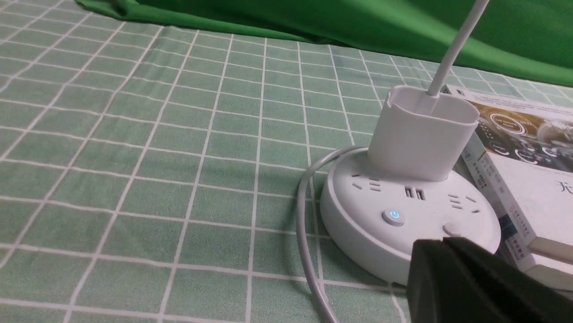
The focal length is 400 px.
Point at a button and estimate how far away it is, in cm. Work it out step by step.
Location: (392, 216)
Endpoints: (383, 212), (403, 222)
Apparent size = √((403 − 383)² + (222 − 212)²) = 22 px
True size ≈ 1.5 cm
Depth = focal length × true size / apparent size = 400 × 1.5 / 22 = 27.3 cm
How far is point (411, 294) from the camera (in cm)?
11.6
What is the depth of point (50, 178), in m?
0.304
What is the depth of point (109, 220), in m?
0.281
